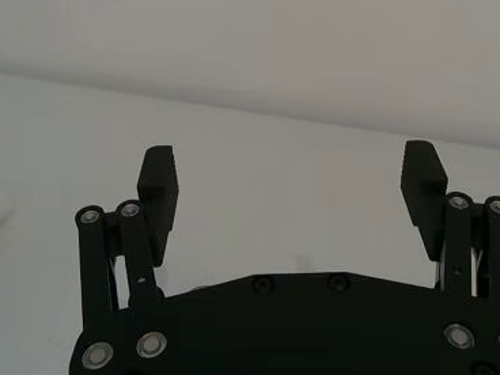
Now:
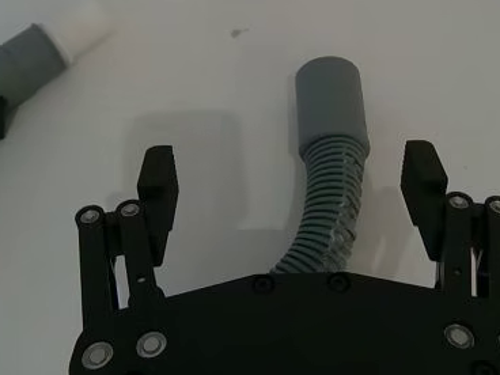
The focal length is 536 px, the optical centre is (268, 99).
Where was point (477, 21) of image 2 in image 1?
[351, 258]
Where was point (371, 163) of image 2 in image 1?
out of view
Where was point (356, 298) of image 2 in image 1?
on the gripper
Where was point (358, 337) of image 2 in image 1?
on the gripper
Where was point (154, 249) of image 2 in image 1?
on the gripper
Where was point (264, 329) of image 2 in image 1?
on the gripper
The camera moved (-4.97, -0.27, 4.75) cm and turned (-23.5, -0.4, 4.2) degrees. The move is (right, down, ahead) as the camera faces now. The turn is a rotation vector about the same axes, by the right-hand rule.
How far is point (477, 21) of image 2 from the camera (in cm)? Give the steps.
Same point in image 1: (351, 258)
Lens distortion: small
Corrected for the turn = (351, 258) rotated by (23.5, 0.4, -4.2) degrees = (355, 27)
Disparity in x = 355 - 477 = -122 px
Pixels from centre = 355 - 268 = 87 px
Depth = (focal length * move right - pixels from centre * move ahead) / disparity = (536 * (-4.97) - 87 * 4.75) / (-122) = (-2663.92 - 413.25) / (-122) = -3077.17 / (-122) = 25.2 cm
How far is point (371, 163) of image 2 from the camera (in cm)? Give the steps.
Same point in image 1: out of view, so can't triangulate
Depth by eye: about 21.1 cm
